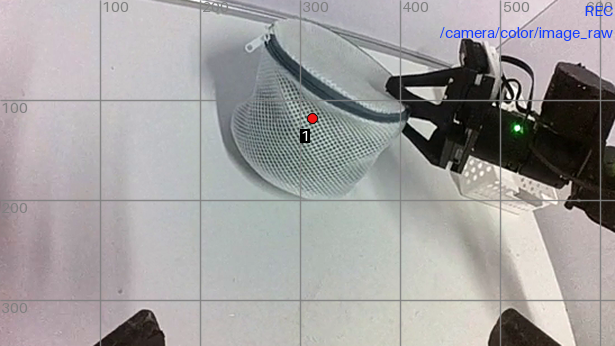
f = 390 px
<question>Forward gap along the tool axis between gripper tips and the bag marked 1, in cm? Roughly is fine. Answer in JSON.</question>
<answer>{"value_cm": 25}</answer>
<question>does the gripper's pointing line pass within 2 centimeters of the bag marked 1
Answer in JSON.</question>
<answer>{"value": false}</answer>
